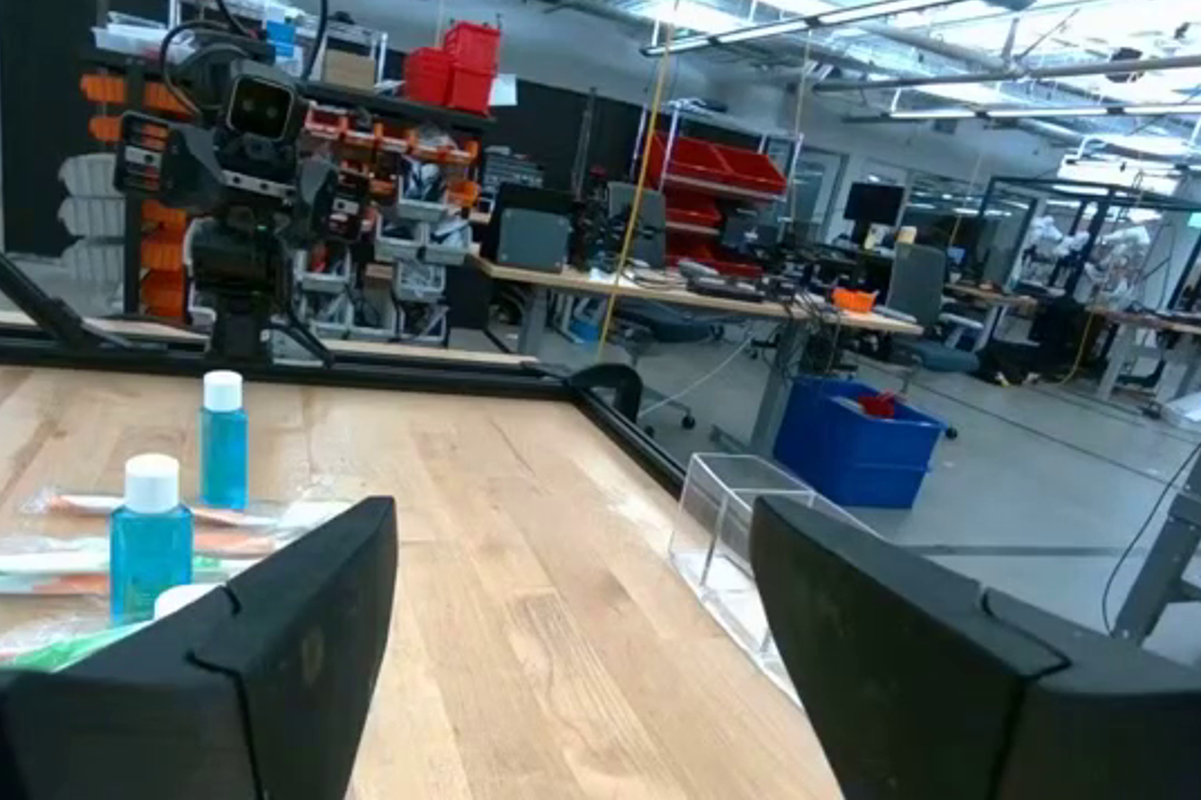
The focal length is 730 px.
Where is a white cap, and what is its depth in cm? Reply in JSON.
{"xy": [153, 471], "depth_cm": 32.2}
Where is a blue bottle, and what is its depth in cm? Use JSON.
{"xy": [149, 521], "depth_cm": 32.6}
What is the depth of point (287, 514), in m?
0.483
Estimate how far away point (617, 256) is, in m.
2.854
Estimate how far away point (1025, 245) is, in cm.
519.6
